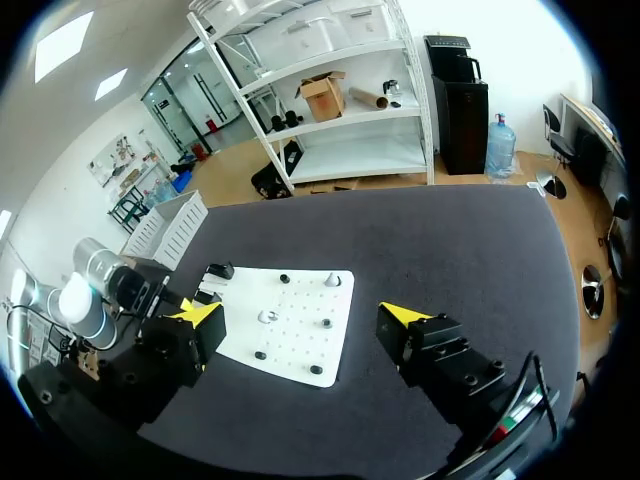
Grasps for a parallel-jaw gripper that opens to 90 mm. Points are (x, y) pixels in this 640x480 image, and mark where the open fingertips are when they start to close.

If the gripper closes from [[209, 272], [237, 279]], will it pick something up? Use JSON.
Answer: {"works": true}

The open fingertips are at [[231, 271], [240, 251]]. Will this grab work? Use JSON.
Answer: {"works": false, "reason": "finger_hits_object"}

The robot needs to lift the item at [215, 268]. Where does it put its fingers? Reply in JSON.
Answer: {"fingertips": [[209, 286], [234, 262]]}

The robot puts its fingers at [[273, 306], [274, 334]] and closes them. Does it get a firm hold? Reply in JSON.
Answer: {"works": true}

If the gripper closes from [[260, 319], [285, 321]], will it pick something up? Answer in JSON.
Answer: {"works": true}

